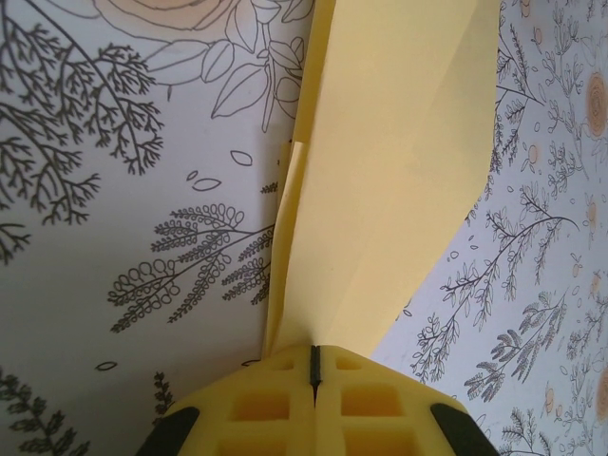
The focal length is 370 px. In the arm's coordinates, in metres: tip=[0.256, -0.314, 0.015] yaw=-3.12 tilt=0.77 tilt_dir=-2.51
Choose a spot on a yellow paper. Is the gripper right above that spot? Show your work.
Yellow paper: at (393, 125)
Where the gripper would land: (305, 359)
Error right in the picture ≈ 0.032 m
Error up in the picture ≈ 0.063 m
Picture right, in the arm's axes = (cos(yaw), sin(yaw)) = (cos(-3.12), sin(-3.12)) = (-1.000, -0.022)
Picture up, in the arm's axes = (-sin(yaw), cos(yaw)) = (0.022, -1.000)
Move = error right × picture right + error up × picture up = 0.032 × (-1.000, -0.022) + 0.063 × (0.022, -1.000) = (-0.031, -0.064) m
Target = tip + move = (0.256, -0.314) + (-0.031, -0.064) = (0.225, -0.378) m
Distance to move = √((-0.031)² + (-0.064)²) = 0.071 m
Lined up (within 0.02 m)? 0.071 ≥ 0.02, so no
